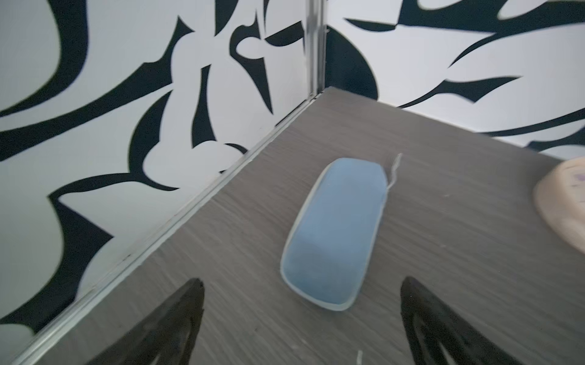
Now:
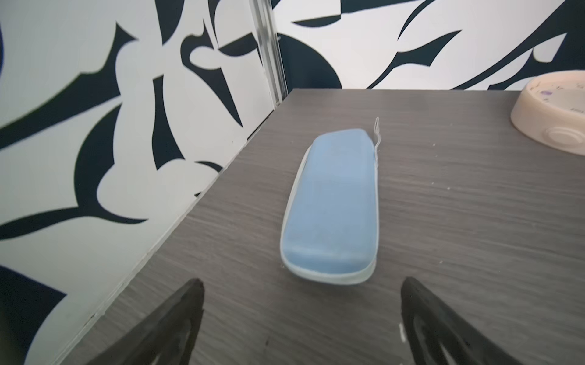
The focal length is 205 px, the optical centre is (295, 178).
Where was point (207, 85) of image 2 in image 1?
[248, 75]
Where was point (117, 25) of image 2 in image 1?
[179, 18]
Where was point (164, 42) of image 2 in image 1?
[216, 33]
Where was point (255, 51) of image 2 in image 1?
[300, 40]
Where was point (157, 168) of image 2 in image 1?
[193, 147]
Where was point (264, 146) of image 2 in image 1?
[288, 146]
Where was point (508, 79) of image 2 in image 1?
[554, 140]
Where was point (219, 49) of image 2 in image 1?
[266, 39]
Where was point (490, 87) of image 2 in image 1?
[531, 143]
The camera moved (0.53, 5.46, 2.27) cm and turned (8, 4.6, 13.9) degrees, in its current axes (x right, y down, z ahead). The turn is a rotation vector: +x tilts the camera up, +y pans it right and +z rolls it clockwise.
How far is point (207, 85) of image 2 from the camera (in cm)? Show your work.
Match in image 1: (248, 75)
Lens distortion: small, but non-square pixels can throw off triangulation
Estimated depth ≈ 33.8 cm
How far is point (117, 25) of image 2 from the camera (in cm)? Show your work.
Match in image 1: (179, 18)
Lens distortion: small, but non-square pixels can throw off triangulation
Estimated depth ≈ 22.4 cm
